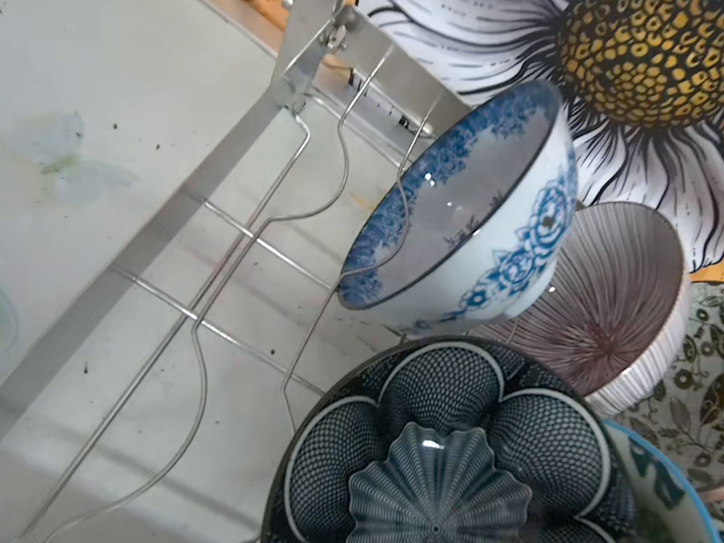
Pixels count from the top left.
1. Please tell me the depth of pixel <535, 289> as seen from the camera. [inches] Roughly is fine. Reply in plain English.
Estimated at 6 in.
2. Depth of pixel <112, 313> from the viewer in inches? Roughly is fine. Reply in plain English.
Estimated at 9 in.
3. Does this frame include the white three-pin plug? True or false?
false
